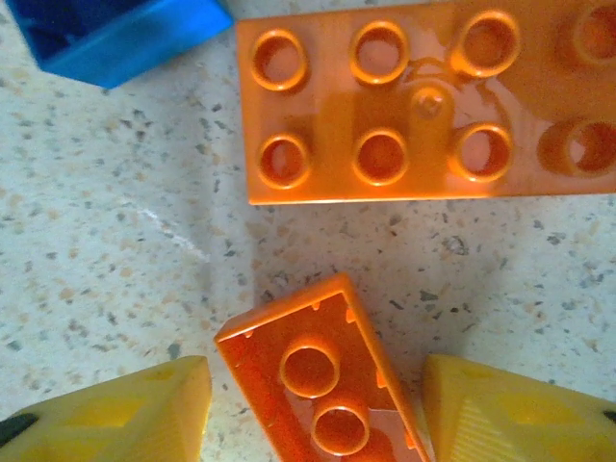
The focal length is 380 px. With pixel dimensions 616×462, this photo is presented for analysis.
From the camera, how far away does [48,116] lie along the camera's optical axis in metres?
0.090

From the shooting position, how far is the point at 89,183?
92 mm

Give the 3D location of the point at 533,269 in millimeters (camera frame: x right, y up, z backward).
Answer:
(50, -8, -84)

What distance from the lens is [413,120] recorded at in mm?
62

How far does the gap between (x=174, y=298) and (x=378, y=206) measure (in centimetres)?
5.6

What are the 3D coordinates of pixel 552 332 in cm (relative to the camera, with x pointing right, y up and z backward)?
(5.6, -2.3, -8.6)

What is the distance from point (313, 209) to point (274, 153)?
0.077ft

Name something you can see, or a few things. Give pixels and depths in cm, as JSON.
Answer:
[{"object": "small orange brick", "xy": [321, 384], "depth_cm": 8.2}, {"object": "larger orange brick", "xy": [423, 105], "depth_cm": 6.1}, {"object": "blue brick", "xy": [115, 29], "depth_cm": 6.0}]

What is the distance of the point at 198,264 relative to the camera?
93mm

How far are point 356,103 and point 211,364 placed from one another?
0.246ft

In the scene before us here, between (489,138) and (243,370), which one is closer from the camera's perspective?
(489,138)

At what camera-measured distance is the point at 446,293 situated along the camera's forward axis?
87mm

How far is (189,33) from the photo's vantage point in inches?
2.79

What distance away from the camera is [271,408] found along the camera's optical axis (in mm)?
90

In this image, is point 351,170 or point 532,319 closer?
point 351,170

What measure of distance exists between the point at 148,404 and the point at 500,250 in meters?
0.078

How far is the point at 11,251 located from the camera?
0.099 m
